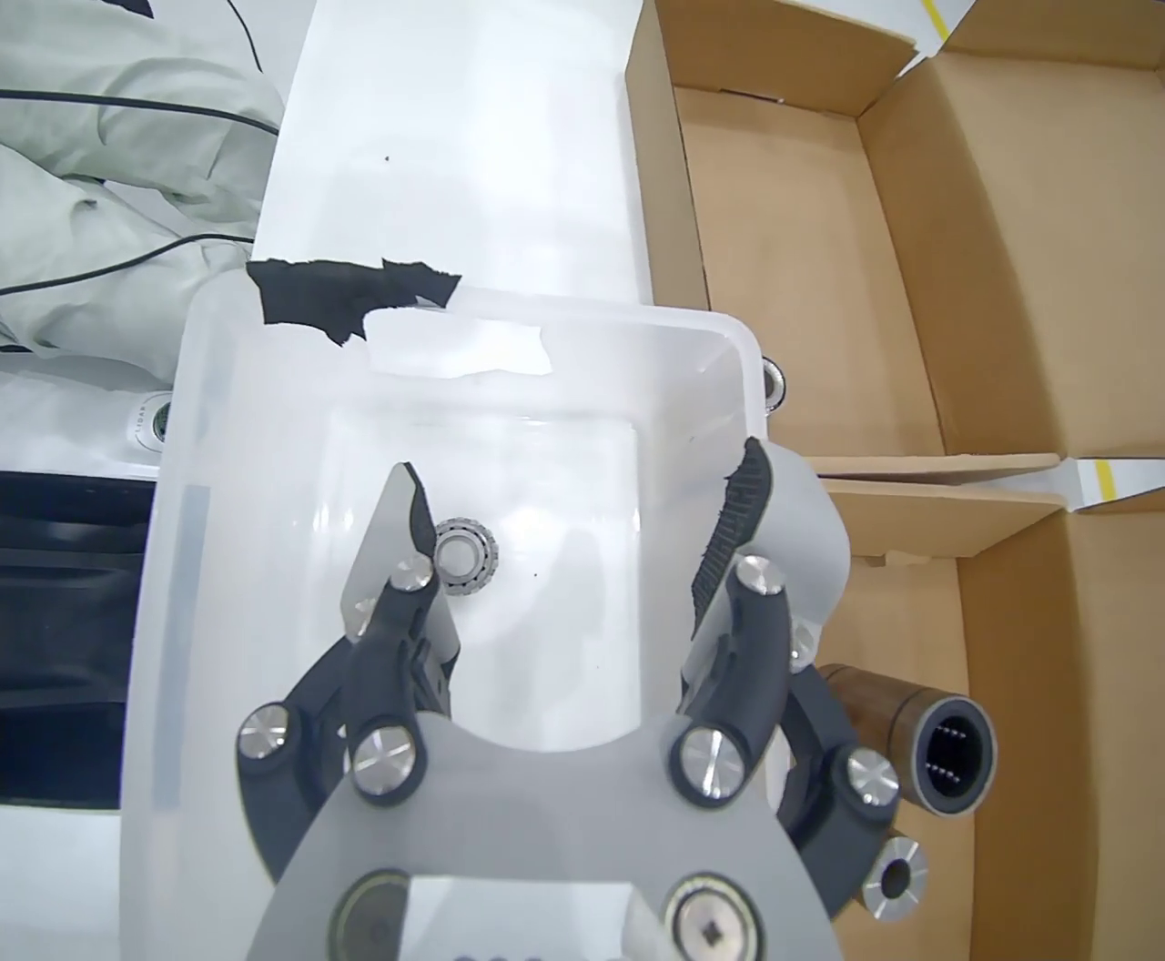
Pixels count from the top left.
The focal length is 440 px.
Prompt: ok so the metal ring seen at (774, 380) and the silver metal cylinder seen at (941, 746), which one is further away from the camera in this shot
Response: the metal ring

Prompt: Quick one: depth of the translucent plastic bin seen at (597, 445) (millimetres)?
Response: 242 mm

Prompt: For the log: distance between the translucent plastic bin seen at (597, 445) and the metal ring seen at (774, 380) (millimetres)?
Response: 110 mm

